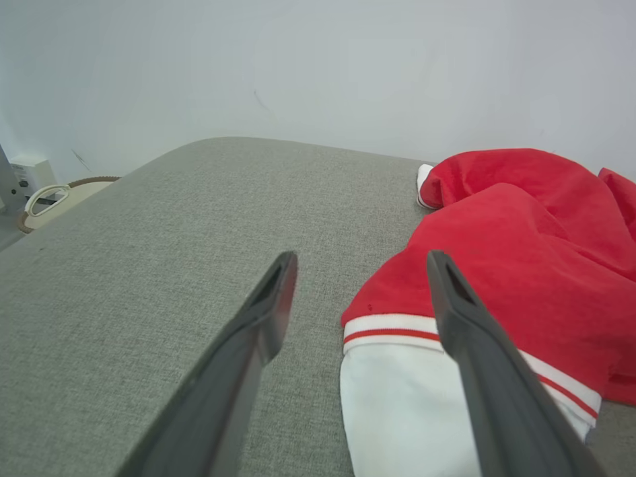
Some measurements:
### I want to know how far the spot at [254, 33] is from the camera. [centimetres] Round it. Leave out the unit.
56

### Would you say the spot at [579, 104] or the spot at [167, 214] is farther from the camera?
spot at [579, 104]

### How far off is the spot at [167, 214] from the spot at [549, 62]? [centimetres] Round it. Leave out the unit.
60

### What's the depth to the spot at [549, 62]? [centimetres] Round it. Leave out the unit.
47

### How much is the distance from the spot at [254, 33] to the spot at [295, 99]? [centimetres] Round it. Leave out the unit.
12

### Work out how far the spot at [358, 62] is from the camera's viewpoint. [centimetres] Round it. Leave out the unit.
54

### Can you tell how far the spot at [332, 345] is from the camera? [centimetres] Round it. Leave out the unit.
19

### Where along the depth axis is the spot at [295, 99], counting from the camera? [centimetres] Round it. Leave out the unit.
60

